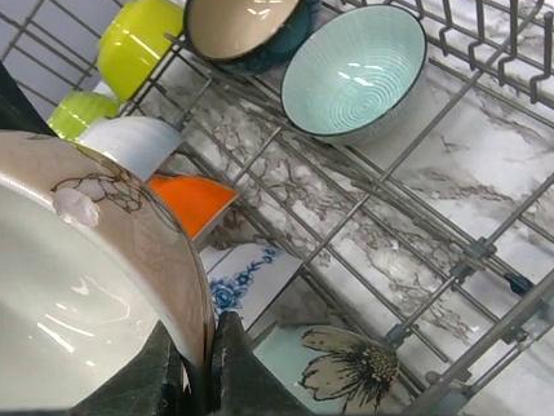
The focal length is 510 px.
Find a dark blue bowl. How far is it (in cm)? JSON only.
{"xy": [253, 3], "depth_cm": 43.9}
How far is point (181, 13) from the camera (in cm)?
47.9
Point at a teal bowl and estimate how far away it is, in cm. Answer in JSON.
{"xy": [354, 74], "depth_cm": 41.0}
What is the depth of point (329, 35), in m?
0.402
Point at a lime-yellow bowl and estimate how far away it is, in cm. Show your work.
Position in the image: (133, 45)
Edges: (106, 80), (167, 0)
Span in the image = √((167 - 106)² + (80 - 0)²) = 101 px
Real span ≈ 9.6 cm
Distance = focal length · real span / span in the image = 510 · 9.6 / 101 = 48.5 cm
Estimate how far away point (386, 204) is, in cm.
40.8
